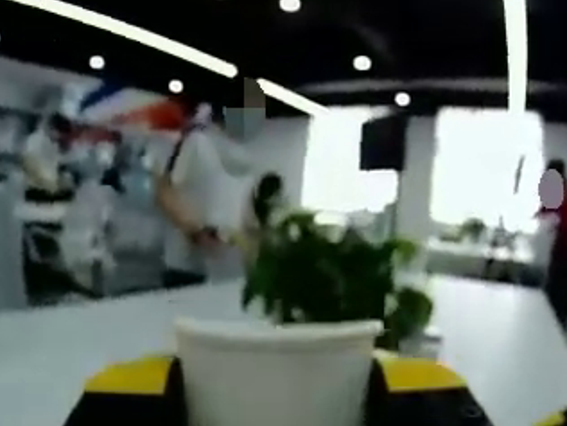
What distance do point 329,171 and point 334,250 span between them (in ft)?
18.50

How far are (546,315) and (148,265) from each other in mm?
1895

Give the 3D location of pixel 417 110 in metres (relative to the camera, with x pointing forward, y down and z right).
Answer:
(5.502, -1.549, 2.071)

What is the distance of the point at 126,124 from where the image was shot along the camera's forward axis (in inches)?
204.37

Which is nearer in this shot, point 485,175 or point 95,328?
point 95,328

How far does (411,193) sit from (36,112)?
17.625 ft

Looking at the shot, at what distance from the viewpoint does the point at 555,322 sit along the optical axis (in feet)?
3.41

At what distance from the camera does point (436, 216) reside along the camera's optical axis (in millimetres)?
5279

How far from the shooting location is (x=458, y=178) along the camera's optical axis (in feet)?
16.79

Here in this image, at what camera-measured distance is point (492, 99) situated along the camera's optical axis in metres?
4.85

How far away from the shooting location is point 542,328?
3.268 ft

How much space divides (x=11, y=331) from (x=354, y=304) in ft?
2.30

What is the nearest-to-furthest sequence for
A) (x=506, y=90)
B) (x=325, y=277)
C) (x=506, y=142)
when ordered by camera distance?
(x=325, y=277) → (x=506, y=90) → (x=506, y=142)

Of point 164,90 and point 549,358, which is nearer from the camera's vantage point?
point 549,358

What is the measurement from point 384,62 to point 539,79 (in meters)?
2.00

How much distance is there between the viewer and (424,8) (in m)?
2.82

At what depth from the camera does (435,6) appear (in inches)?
108.31

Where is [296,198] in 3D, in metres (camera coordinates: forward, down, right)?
(6.585, -0.245, 0.234)

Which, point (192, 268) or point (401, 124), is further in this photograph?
point (401, 124)

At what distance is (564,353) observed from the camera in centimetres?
77.6

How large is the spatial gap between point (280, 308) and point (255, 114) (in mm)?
901

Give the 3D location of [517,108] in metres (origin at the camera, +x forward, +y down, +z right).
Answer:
(4.253, -1.331, 3.120)

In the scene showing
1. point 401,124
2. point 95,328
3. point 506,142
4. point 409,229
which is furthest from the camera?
point 409,229
